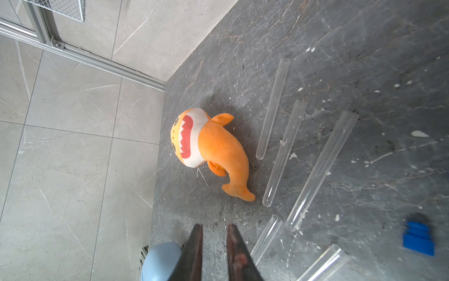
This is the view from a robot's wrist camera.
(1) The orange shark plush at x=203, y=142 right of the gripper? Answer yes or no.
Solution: no
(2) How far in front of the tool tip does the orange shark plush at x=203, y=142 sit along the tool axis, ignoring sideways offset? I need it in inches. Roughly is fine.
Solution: 8
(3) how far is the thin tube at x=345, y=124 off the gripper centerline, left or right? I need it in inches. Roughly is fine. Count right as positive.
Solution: 6
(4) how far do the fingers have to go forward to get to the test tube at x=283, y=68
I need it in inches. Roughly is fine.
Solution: 8
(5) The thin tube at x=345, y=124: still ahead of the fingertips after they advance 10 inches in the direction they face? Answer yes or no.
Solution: no
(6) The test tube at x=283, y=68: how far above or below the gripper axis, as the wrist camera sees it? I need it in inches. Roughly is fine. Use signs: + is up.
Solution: 3
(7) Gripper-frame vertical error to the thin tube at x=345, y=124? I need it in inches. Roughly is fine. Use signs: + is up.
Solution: 1
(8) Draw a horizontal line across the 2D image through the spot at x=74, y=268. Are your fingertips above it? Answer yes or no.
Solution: yes
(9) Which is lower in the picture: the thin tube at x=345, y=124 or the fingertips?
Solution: the fingertips
